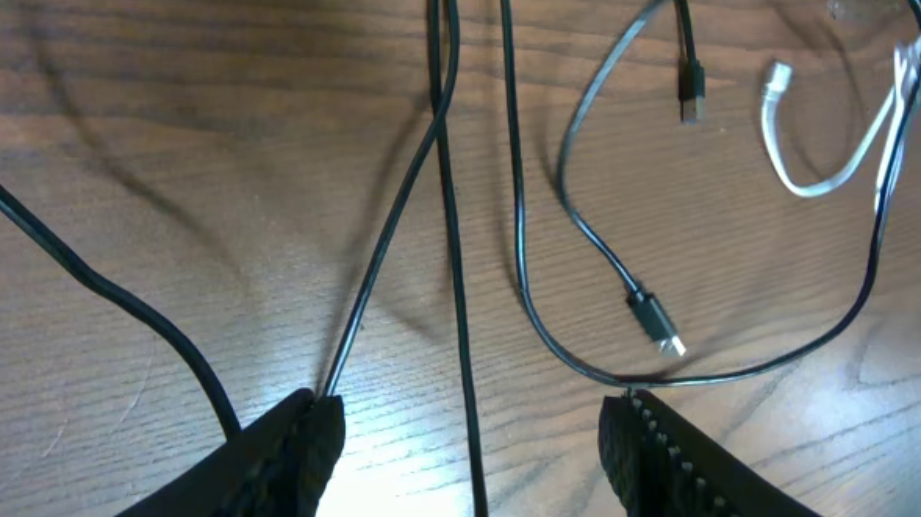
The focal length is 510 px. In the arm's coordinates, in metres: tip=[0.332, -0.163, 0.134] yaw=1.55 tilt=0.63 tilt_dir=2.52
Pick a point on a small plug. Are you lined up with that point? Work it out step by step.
Small plug: pixel (649, 311)
Going straight down, the gripper lands at: (350, 330)
Error right in the picture ≈ 0.163 m
Error up in the picture ≈ 0.005 m
Picture right, in the arm's axes = (cos(yaw), sin(yaw)) = (cos(1.55), sin(1.55)) = (0.021, 1.000)
Picture up, in the arm's axes = (-sin(yaw), cos(yaw)) = (-1.000, 0.021)
Move = error right × picture right + error up × picture up = 0.163 × (0.021, 1.000) + 0.005 × (-1.000, 0.021) = (-0.002, 0.163) m
New position = tip + move = (0.332, -0.163) + (-0.002, 0.163) = (0.330, 0.000) m
Distance to move = √((-0.002)² + 0.163²) = 0.163 m
Lined up (within 0.02 m)? 0.163 ≥ 0.02, so no
